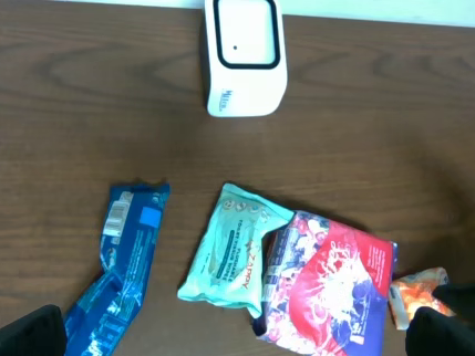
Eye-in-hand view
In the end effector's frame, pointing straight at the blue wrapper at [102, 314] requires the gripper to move down.
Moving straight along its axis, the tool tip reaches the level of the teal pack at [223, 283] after 195 mm.
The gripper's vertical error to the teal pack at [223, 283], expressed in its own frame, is 145 mm down.
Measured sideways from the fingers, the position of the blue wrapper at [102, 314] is 110 mm left.
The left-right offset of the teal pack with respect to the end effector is 10 mm left.
